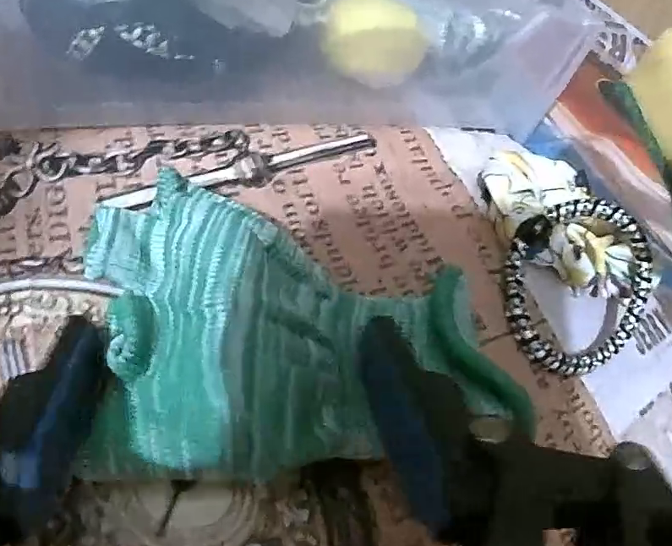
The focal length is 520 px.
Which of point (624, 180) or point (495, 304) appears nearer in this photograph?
point (495, 304)

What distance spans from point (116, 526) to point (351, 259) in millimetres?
106

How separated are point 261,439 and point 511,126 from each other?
21.1 cm

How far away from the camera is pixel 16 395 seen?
78 mm

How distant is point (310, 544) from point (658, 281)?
0.200 m

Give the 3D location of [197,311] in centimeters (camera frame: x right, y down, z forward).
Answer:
(-2.9, 0.9, 10.8)

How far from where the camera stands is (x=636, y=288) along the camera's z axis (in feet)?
0.548

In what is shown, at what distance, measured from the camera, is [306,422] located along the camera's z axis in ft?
0.361

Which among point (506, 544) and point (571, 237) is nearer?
point (506, 544)

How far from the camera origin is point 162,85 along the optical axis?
15.4 cm

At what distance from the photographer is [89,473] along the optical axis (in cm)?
9.5

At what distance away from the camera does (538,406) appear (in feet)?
0.503

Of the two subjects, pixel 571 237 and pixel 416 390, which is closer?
pixel 416 390

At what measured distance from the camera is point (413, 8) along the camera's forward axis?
160 millimetres

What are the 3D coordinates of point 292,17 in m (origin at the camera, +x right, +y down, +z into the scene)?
(-0.011, -0.079, 0.147)

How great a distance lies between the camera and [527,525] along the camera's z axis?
0.064 meters

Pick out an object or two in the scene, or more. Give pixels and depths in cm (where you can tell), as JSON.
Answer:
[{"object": "yellow ball", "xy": [372, 35], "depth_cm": 16.5}, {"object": "patterned scrunchie", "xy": [528, 191], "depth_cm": 18.8}, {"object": "crumpled green knitted cloth", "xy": [232, 326], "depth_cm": 10.6}, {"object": "black-and-white hair tie", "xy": [579, 292]}]

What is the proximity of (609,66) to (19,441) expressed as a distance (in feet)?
1.579
